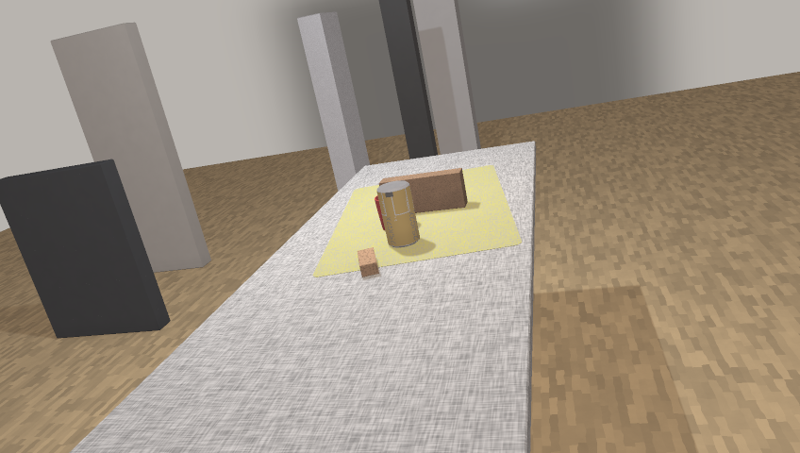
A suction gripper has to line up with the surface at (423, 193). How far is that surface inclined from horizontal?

90°.

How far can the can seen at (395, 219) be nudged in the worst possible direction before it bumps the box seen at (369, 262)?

50mm.

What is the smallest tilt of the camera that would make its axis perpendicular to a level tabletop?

72°.

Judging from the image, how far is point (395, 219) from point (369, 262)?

127mm.

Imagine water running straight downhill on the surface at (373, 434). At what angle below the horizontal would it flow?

0°.

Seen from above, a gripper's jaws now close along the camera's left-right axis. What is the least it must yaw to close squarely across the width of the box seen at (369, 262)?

3°.

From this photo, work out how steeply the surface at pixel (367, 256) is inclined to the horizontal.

0°.

